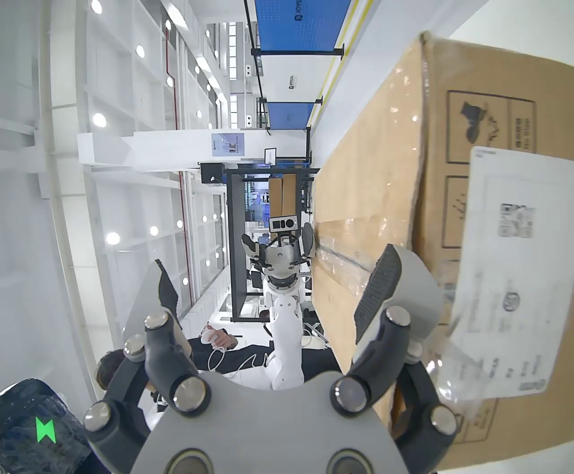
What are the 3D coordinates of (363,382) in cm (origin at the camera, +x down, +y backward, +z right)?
(4.1, -6.1, 2.4)

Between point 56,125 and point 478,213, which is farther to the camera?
point 56,125

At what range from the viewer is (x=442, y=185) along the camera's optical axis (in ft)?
0.326

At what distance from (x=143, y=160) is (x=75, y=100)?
4.325 feet

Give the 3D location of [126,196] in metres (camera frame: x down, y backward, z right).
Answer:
(-0.812, -4.191, -3.014)

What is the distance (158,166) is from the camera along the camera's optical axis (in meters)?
4.049

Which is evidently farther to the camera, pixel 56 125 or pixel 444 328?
pixel 56 125

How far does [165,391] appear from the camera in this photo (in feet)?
0.193

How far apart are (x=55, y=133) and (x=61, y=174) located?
59.6 centimetres

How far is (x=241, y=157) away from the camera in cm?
402.7

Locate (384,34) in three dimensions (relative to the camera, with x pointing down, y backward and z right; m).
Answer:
(-1.600, -1.555, 0.822)

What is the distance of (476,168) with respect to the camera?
0.322 ft

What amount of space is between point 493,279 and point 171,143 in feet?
15.640

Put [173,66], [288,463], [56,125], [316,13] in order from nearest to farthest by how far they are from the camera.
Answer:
[288,463] < [316,13] < [56,125] < [173,66]

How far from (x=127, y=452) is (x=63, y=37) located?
4835mm

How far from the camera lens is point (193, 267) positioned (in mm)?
5432

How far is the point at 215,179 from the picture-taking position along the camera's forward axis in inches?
164.96

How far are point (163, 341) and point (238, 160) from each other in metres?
4.288

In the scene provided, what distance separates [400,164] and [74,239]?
15.031 feet

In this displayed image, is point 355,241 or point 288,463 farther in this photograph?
point 355,241

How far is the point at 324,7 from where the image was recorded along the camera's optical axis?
1947 millimetres

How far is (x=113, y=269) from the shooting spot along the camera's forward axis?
386.8 cm

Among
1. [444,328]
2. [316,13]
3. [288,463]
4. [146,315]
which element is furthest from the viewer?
[316,13]
